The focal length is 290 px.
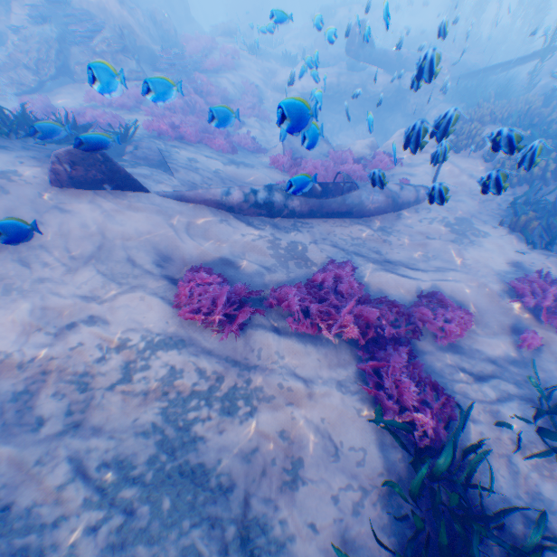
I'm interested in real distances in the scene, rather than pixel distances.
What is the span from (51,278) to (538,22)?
34.7 metres

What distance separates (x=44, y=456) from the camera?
12.2 feet

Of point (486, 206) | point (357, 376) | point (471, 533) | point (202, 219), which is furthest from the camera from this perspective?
point (486, 206)

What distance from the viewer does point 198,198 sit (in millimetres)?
7213

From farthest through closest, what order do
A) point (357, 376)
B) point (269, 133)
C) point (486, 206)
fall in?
1. point (269, 133)
2. point (486, 206)
3. point (357, 376)

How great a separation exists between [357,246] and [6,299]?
741 centimetres

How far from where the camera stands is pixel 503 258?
7.50 meters

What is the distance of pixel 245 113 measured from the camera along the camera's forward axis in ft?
51.4

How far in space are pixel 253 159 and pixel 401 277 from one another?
7974mm

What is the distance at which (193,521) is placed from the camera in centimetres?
362

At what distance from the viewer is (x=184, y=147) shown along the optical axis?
1017 cm

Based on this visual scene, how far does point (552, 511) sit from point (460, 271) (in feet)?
15.4

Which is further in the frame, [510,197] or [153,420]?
[510,197]

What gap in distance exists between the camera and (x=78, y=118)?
944 centimetres

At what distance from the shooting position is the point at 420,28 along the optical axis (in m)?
38.5

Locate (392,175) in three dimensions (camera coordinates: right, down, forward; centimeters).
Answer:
(421, -378, 1061)

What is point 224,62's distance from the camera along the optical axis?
1850 centimetres

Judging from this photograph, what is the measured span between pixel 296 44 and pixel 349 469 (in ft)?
115

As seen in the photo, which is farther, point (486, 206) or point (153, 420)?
point (486, 206)

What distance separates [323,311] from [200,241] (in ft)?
10.1

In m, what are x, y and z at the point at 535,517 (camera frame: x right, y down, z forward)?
(3.42, 3.18, 3.93)

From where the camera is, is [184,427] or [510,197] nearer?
[184,427]

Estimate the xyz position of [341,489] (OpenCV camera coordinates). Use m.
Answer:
(0.87, 2.91, 4.05)
